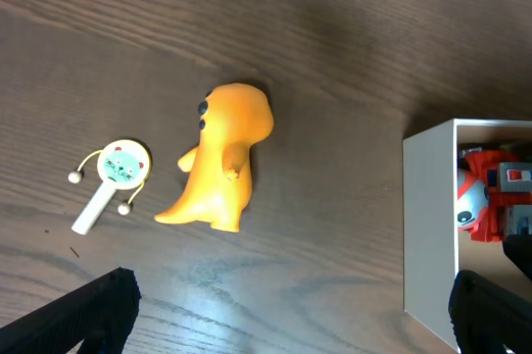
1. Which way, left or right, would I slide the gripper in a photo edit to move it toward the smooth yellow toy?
left
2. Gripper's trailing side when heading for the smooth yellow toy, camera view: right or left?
right
